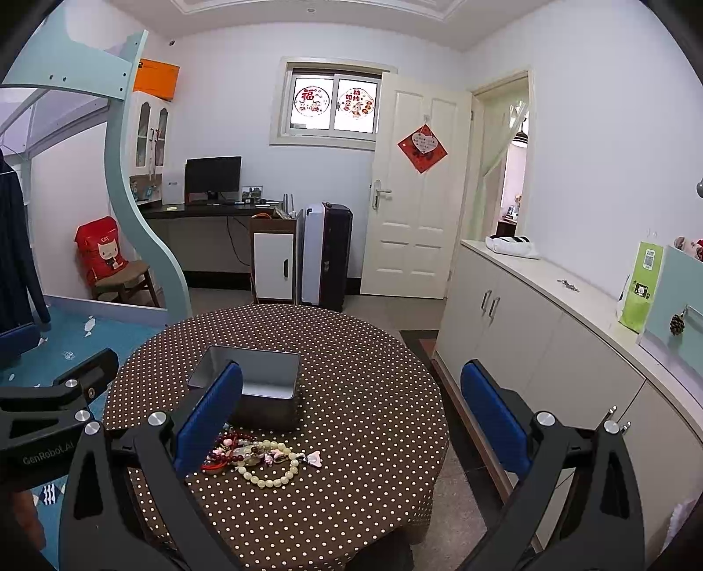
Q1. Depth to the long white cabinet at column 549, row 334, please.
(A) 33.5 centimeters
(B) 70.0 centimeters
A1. B

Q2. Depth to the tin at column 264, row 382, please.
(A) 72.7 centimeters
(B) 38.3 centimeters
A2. B

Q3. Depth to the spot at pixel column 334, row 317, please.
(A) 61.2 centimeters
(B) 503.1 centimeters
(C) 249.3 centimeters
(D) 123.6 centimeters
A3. A

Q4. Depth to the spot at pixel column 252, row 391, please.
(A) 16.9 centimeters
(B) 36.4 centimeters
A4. B

